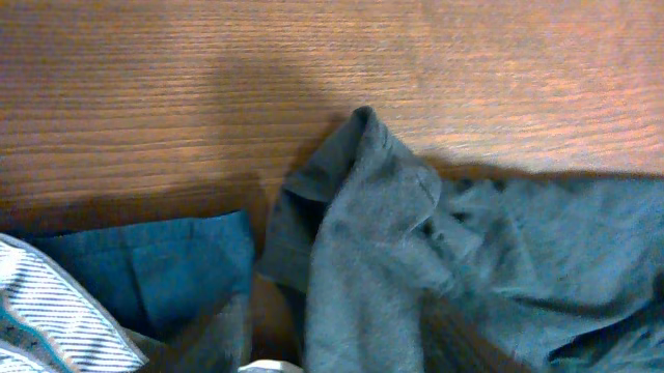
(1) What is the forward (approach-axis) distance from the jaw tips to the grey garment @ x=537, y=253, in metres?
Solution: 0.11 metres in the pointing direction.
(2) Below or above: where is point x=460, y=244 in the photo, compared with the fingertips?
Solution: Point x=460, y=244 appears above the fingertips in the photo.
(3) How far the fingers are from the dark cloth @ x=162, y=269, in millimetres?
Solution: My estimate: 111 millimetres.
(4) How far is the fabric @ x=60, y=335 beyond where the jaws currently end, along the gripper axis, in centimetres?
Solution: That'd be 2 centimetres.
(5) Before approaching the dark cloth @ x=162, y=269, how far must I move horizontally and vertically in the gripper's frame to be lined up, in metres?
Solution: Aligning the claw with the dark cloth @ x=162, y=269 in the tool frame takes 0.08 metres left and 0.04 metres down.
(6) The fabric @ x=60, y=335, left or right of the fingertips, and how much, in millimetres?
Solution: 103 millimetres left or so.
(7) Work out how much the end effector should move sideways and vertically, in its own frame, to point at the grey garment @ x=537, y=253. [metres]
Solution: It's 0.13 metres right and 0.06 metres down in the gripper's frame.
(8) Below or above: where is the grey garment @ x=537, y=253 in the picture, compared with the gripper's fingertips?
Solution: The grey garment @ x=537, y=253 appears above the gripper's fingertips in the picture.
